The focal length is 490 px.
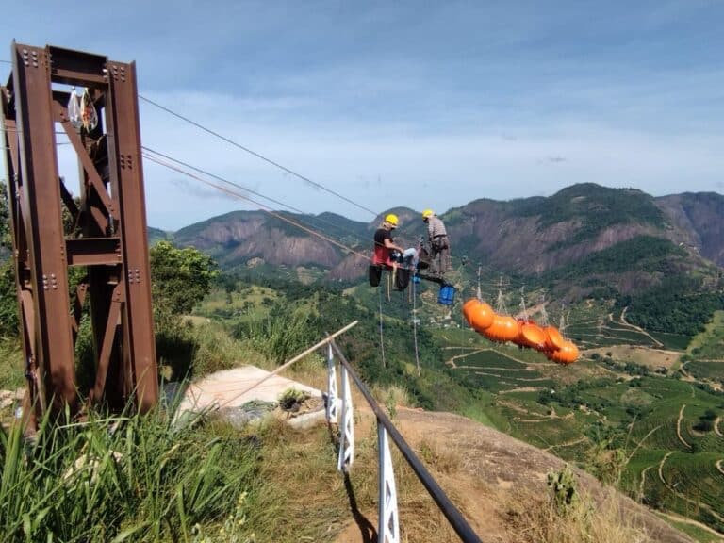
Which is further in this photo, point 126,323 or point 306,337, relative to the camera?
point 306,337

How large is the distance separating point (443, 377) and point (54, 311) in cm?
4443

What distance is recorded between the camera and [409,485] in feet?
14.0

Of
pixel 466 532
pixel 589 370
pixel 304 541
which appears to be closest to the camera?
pixel 466 532

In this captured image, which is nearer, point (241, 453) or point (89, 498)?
point (89, 498)

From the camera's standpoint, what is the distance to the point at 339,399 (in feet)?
22.6

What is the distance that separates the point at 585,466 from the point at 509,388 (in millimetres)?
67142

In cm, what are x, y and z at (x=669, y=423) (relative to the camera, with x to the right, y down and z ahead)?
(3239, 1602, 5138)

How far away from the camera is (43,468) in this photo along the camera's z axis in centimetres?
262

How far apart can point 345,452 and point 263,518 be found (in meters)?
1.43

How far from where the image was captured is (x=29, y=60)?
4477 millimetres

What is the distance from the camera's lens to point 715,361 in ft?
260

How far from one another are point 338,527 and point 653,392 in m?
73.9

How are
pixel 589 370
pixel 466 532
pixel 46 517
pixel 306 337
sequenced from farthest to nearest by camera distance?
pixel 589 370, pixel 306 337, pixel 46 517, pixel 466 532

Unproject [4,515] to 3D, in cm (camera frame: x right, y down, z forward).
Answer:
(-171, 116, 233)

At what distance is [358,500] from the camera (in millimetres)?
4230

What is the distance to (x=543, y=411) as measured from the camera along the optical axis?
186 feet

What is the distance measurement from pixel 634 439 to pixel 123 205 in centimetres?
5586

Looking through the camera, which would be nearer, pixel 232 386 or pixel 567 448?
pixel 232 386

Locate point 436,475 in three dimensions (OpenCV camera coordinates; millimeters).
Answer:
(744, 2027, 4848)

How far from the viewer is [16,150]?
5.55 metres

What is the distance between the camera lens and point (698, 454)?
131 feet

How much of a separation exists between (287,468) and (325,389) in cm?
361
